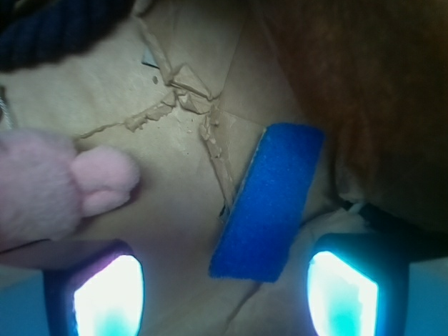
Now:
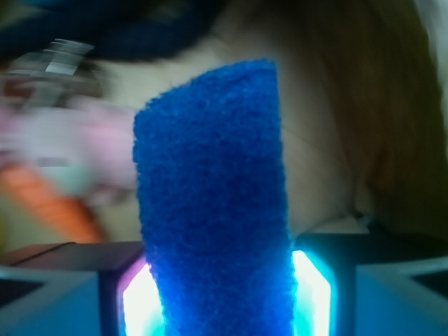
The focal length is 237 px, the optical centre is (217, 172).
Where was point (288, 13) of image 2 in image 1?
out of view
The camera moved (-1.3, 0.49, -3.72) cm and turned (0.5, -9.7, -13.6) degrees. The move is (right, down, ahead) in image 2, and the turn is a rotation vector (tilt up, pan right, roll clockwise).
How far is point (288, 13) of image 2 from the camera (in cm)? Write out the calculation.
Match in image 1: out of view, so can't triangulate
Depth by eye ≈ 13.2 cm
